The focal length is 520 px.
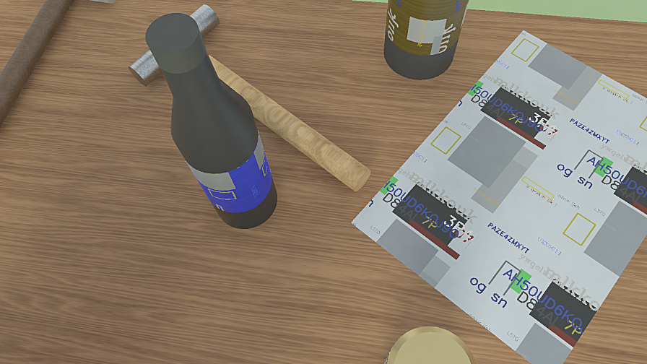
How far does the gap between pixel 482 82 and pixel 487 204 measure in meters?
0.139

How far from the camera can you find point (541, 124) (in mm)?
519

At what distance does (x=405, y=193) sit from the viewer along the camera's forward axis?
493 mm

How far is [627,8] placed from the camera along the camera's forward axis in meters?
0.844

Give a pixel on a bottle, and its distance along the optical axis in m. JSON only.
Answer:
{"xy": [212, 126], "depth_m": 0.343}

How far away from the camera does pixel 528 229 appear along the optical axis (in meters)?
0.472

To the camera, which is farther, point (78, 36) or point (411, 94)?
point (78, 36)

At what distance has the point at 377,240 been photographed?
474mm

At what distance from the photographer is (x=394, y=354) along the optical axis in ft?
0.996

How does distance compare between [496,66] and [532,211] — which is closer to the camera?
[532,211]

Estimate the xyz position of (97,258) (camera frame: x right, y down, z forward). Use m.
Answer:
(-0.209, 0.071, 0.479)

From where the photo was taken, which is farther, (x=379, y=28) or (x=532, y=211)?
(x=379, y=28)

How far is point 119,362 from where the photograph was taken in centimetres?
43.8

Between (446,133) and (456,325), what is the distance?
0.620 feet

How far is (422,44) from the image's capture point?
500 mm

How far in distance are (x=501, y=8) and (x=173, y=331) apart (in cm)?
74.7

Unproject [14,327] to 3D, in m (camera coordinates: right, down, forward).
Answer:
(-0.271, 0.128, 0.455)

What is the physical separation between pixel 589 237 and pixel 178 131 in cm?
36.6

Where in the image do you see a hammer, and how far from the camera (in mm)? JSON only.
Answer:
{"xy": [268, 113], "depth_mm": 511}
